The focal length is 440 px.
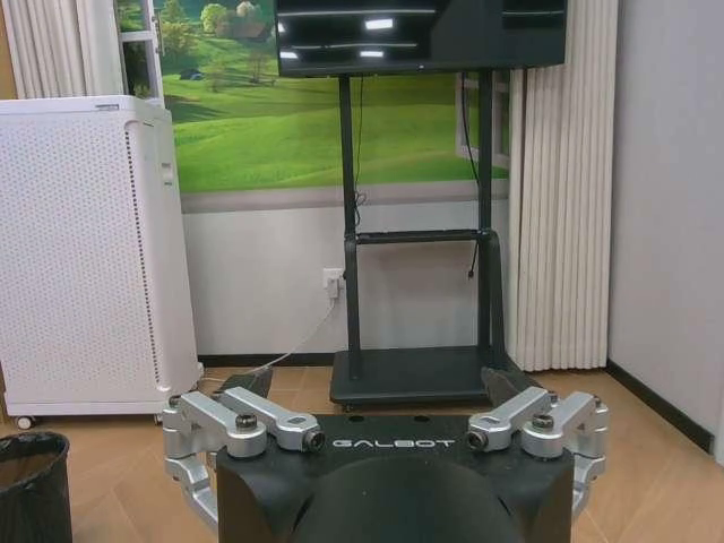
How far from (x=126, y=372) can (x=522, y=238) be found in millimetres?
1476

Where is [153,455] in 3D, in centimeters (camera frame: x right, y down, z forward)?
(-61.8, 55.0, 134.3)

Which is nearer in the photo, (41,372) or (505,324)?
(41,372)

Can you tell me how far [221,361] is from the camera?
1.988 meters

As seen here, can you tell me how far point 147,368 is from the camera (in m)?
1.441

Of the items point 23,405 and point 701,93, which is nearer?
point 701,93

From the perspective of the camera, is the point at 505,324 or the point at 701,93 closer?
the point at 701,93

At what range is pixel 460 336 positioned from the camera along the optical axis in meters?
1.918

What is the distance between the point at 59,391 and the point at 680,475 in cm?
188.4

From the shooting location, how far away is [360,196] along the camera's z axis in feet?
5.977

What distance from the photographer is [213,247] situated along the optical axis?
1.892m

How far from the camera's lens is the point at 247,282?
1.917 metres

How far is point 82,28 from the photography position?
63.28 inches

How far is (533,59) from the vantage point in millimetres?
1480

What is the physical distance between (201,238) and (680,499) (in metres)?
1.806

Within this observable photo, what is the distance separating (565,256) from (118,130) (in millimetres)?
1585

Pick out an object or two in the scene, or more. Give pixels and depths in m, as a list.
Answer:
- bin (33, 487): 0.827 m
- appliance (89, 255): 1.378 m
- TV stand (413, 373): 1.648 m

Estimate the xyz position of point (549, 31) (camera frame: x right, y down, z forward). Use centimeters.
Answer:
(64.1, -81.1, 146.3)
